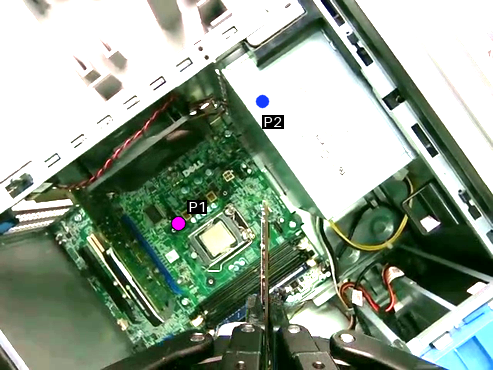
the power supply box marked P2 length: 11.8 cm
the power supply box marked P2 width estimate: 7.8 cm
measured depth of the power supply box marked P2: 22.0 cm
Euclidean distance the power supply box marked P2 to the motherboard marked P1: 19.8 cm
